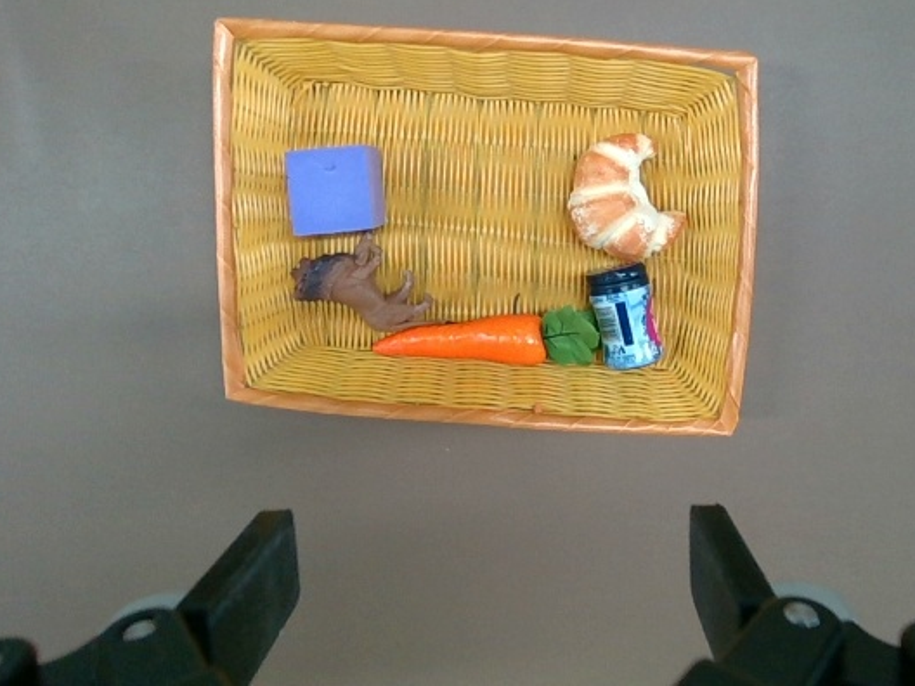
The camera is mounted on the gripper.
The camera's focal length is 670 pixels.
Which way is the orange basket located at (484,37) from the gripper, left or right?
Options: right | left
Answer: left
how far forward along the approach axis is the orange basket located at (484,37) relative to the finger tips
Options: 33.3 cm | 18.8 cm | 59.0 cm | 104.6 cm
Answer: 33.3 cm
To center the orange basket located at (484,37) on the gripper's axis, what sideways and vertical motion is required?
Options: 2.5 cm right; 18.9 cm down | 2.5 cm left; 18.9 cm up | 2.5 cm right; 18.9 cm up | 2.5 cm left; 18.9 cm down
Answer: 2.5 cm left; 18.9 cm up
